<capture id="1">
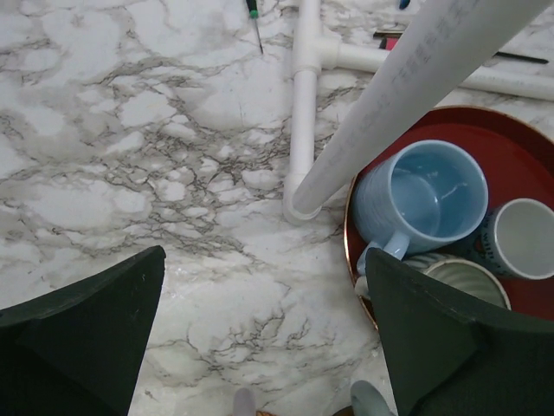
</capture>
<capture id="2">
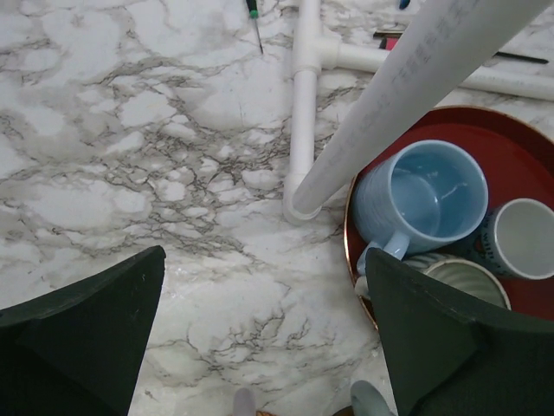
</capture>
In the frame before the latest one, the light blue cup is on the right.
